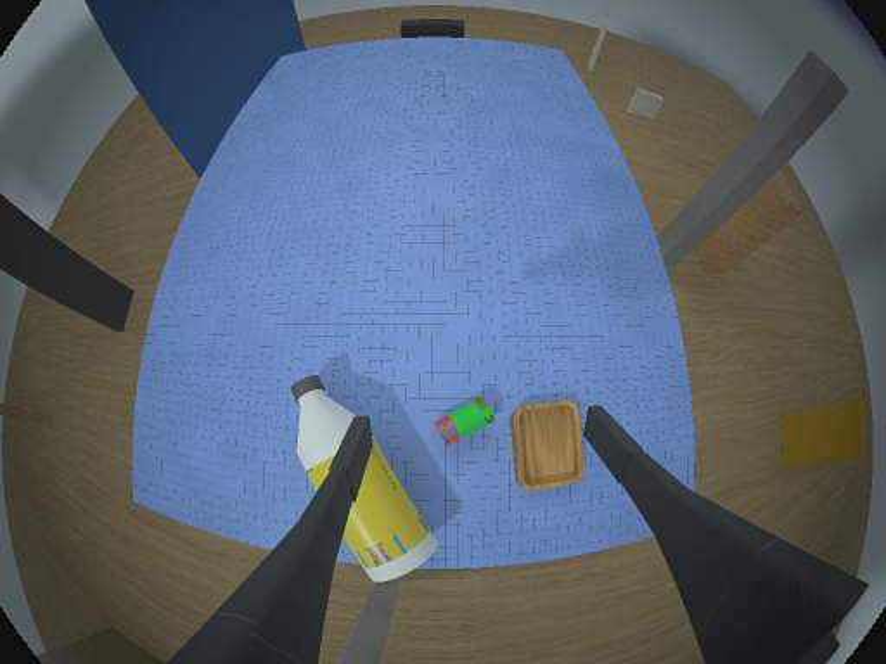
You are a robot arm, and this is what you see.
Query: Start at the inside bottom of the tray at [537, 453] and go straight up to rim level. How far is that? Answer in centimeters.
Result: 1.0
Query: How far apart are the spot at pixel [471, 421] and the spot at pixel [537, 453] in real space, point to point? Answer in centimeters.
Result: 7.7
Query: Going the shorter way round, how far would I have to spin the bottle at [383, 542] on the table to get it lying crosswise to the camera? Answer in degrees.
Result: 59
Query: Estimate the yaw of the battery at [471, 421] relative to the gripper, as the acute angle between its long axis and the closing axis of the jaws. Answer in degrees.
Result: 27
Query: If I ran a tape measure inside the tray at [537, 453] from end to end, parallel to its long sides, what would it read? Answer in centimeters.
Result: 7.3
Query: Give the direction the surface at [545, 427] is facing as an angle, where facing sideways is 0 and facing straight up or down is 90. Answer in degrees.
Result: 90
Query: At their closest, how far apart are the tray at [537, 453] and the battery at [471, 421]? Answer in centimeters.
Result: 1.8
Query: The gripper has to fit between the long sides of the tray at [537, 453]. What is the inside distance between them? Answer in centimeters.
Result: 5.7
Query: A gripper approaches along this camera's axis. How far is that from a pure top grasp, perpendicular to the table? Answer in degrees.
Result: 18
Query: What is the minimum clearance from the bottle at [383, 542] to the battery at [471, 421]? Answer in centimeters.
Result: 5.3
